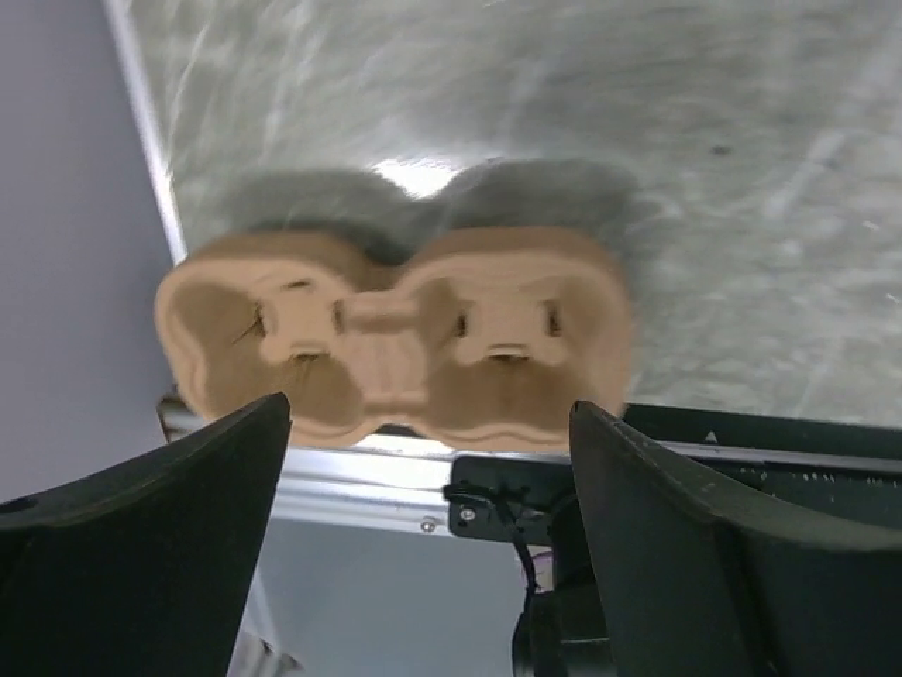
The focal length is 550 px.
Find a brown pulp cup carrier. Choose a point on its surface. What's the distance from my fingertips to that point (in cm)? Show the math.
Where the fingertips would meet: at (427, 407), depth: about 14.9 cm
Brown pulp cup carrier: at (471, 344), depth: about 28.7 cm
Forward = object depth - fingertip depth = 28.7 - 14.9 = 13.8 cm
Right of the fingertips: about 1.8 cm
Down from the fingertips: about -1.6 cm
Straight-line distance = sqrt(forward^2 + right^2 + down^2) = sqrt(13.8^2 + 1.8^2 + (-1.6)^2) = 14.0 cm
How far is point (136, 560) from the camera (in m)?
0.078
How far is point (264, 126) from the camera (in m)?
0.271
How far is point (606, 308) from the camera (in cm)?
22.5
